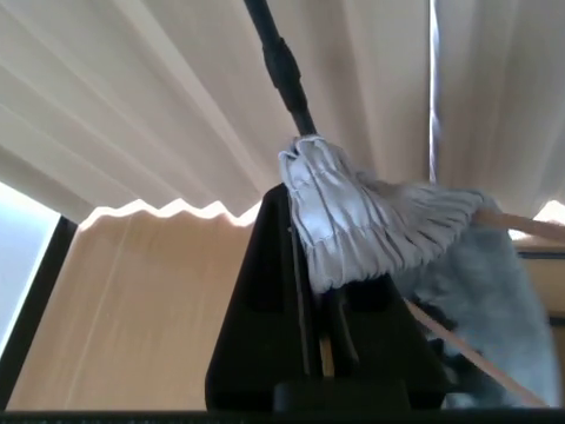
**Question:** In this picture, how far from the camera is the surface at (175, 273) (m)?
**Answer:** Roughly 1.369 metres.

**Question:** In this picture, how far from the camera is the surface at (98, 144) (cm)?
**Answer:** Somewhere near 109.0 centimetres.

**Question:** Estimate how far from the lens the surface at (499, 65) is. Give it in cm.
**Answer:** It's 62.9 centimetres away.

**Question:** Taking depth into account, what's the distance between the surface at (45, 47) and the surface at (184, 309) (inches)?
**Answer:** About 34.1 inches, straight-line.

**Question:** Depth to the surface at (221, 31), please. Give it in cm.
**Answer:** Looks like 62.5 centimetres.

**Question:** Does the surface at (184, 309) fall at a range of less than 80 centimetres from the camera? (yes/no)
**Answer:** no

